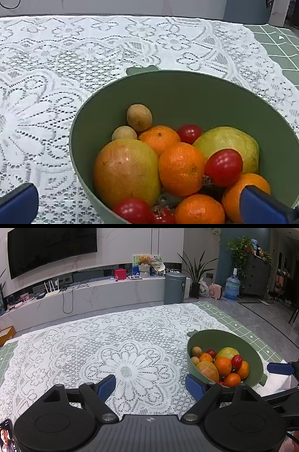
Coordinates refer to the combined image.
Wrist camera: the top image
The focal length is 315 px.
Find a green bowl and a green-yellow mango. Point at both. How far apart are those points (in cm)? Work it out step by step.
Green bowl: at (187, 95), depth ≈ 33.0 cm
Green-yellow mango: at (229, 143), depth ≈ 27.8 cm
Gap across the image ≈ 5.6 cm
Depth gap = 33.0 - 27.8 = 5.2 cm
Straight-line distance = sqrt(gap across the image^2 + depth gap^2) = sqrt(5.6^2 + 5.2^2) = 7.6 cm
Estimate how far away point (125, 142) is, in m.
0.273
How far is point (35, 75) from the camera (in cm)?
45.1
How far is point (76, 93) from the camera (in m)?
0.421
